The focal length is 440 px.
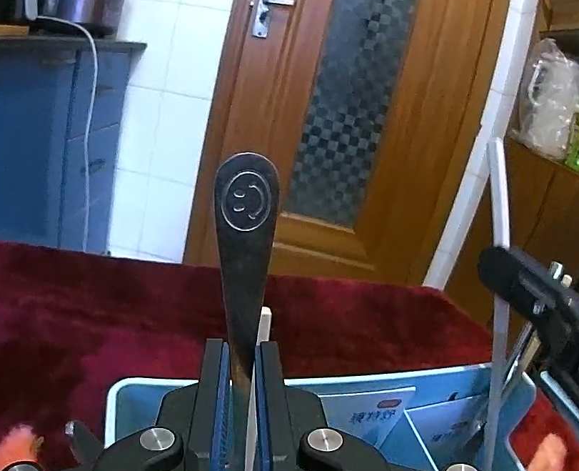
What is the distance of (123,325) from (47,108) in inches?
30.12

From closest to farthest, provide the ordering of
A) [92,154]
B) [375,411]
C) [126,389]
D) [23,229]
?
[126,389] < [375,411] < [23,229] < [92,154]

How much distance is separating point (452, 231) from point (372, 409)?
1413 mm

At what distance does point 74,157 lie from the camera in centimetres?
107.5

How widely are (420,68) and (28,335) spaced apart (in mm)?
1328

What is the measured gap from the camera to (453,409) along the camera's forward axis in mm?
198

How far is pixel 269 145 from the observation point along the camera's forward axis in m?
1.38

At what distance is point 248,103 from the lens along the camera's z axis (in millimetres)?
1331

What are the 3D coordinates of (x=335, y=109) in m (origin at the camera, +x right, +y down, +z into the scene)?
(0.151, -0.395, 1.348)

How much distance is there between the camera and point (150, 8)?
1238mm

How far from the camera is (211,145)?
1383 mm

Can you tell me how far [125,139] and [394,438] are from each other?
142.4 centimetres

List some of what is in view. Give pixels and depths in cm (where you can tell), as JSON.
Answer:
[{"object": "metal fork", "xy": [248, 220]}, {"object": "light-blue organizer", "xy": [126, 395], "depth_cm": 13.8}, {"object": "pale chopstick", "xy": [263, 327]}, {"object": "red-clothed table", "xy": [55, 320], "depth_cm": 30.2}, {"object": "wooden door", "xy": [362, 34], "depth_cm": 125.5}]

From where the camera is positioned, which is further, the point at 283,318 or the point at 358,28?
the point at 358,28

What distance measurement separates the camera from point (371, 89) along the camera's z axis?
1322 mm

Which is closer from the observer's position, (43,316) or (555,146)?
(43,316)

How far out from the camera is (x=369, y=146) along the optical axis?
1394 millimetres

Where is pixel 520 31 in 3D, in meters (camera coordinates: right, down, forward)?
(0.780, -0.665, 1.205)
